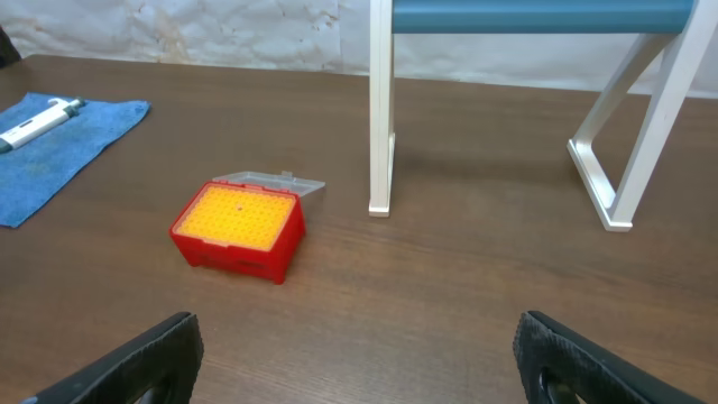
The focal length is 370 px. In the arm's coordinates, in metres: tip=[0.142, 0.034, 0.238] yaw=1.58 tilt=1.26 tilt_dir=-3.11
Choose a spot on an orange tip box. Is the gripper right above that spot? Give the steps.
Orange tip box: pixel (238, 230)
Going straight down, the gripper lands: below the image
Offset right in the image ≈ -0.141 m
Offset up in the image ≈ 0.197 m
Image right, in the arm's axes = (cos(yaw), sin(yaw)) = (cos(1.58), sin(1.58)) = (-0.009, 1.000)
Image up, in the arm's axes = (-sin(yaw), cos(yaw)) = (-1.000, -0.009)
Move = offset right * image right + offset up * image up = -0.141 * (-0.009, 1.000) + 0.197 * (-1.000, -0.009) = (-0.196, -0.143) m
Target = tip + move = (0.142, 0.034) + (-0.196, -0.143) = (-0.054, -0.109) m
Length of the move = sqrt((-0.196)^2 + (-0.143)^2) = 0.243 m
Lined up (within 0.02 m)? 0.243 >= 0.02, so no
